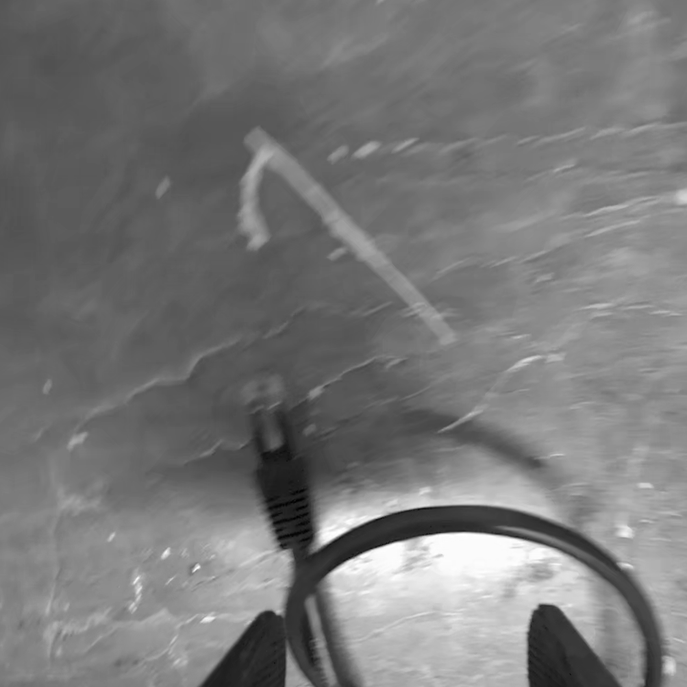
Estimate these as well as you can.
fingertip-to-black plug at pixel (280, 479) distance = 0.051 m
